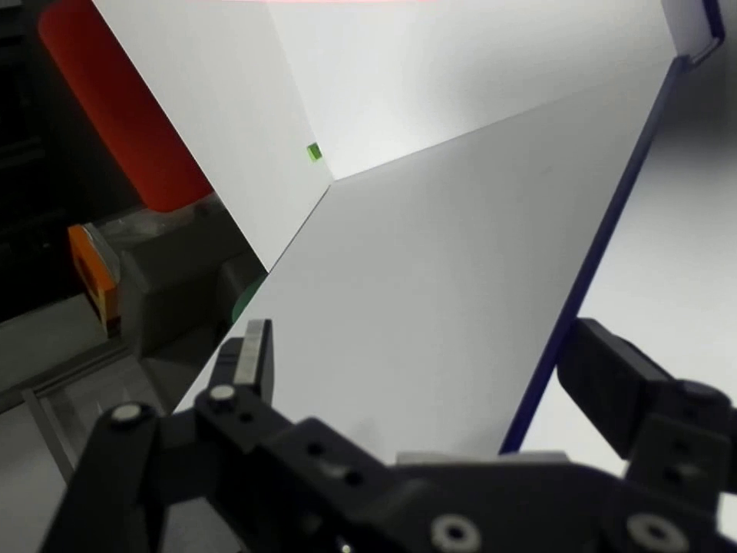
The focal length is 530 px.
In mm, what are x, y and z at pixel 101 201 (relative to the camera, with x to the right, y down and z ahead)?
(-1892, -533, 3550)

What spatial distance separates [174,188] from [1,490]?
190.2 centimetres

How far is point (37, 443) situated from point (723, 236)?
8.118 ft

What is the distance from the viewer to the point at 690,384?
12.3cm

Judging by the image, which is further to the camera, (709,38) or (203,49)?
(203,49)

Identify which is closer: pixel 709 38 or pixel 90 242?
pixel 709 38

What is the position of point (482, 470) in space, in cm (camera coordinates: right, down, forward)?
(1.9, 3.3, 9.1)

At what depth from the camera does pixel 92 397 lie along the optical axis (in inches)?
87.21

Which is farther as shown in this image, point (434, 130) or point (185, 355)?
point (185, 355)

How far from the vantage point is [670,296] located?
272 millimetres

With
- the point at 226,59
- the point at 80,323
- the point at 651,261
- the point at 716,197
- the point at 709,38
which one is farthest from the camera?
the point at 80,323

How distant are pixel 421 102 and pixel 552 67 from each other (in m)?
0.07

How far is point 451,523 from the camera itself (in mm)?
73

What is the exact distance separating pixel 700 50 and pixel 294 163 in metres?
0.32

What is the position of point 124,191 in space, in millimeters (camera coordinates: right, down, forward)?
(-1496, -522, 3085)

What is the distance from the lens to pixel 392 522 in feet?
0.24

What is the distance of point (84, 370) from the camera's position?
7.342 feet

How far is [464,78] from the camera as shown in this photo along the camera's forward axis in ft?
0.90

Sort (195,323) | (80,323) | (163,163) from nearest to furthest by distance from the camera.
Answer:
(163,163) → (195,323) → (80,323)

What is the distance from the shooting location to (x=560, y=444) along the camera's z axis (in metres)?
0.36

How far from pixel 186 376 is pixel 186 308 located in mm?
339

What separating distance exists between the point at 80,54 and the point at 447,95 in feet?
2.59

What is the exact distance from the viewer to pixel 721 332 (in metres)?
0.26
